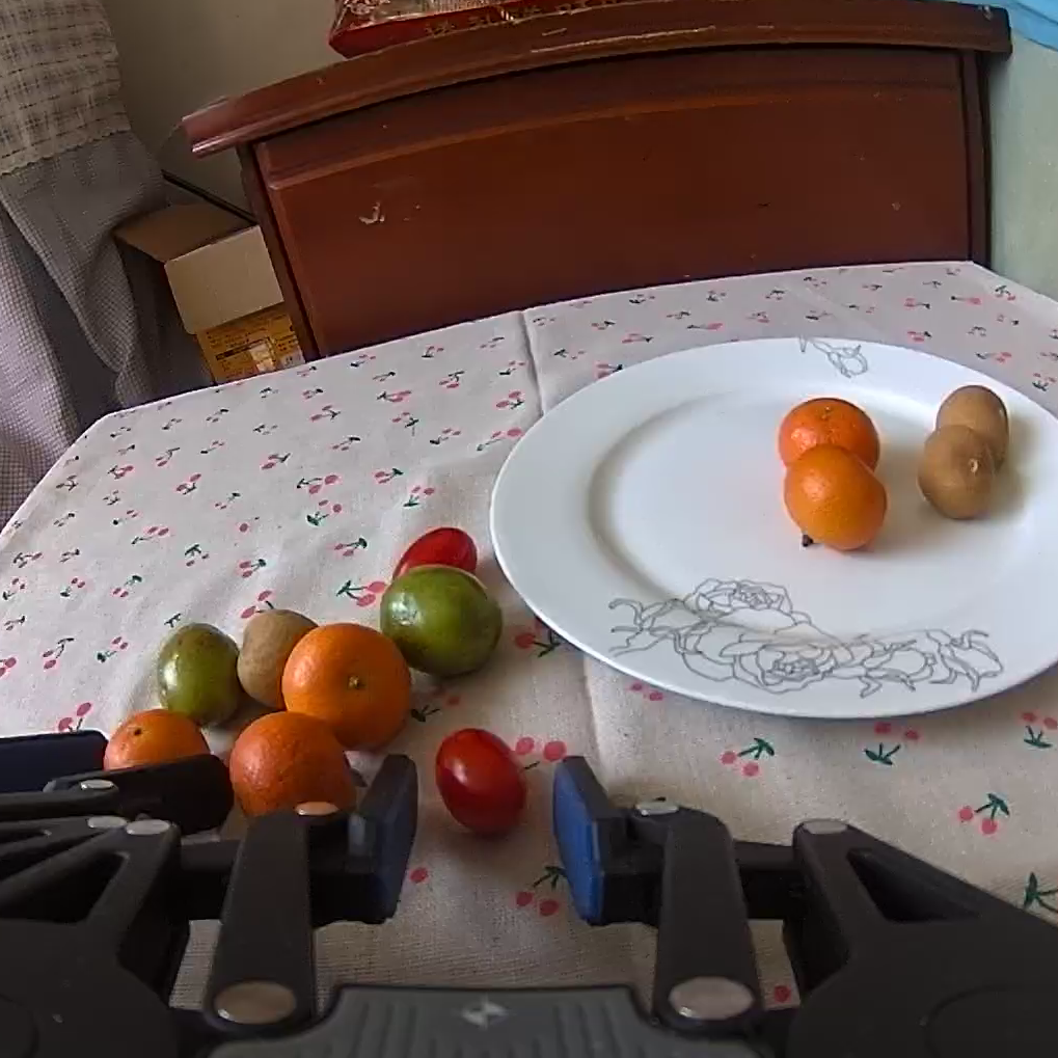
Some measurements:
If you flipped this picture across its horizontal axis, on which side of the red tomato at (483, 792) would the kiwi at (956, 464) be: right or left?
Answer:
Right
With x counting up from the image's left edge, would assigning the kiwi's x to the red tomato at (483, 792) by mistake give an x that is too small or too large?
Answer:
Too large
